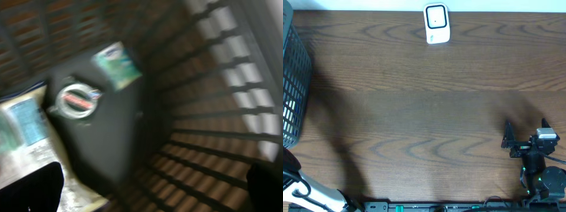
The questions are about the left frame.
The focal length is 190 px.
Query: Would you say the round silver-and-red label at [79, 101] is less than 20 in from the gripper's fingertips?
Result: Yes.
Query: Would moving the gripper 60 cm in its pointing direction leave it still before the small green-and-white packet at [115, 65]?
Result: No.
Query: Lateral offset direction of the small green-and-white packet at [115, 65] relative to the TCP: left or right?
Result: Should be left.
